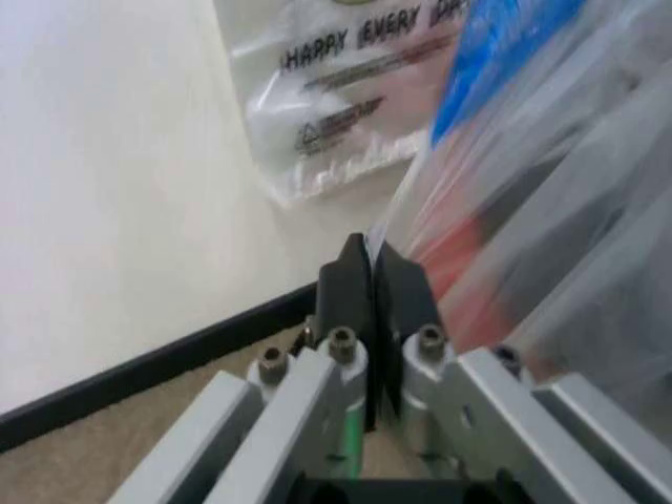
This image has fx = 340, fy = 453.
point 428,81 range from camera - 15.6 inches
point 133,57 observed depth - 13.5 inches
point 441,30 camera depth - 14.8 inches
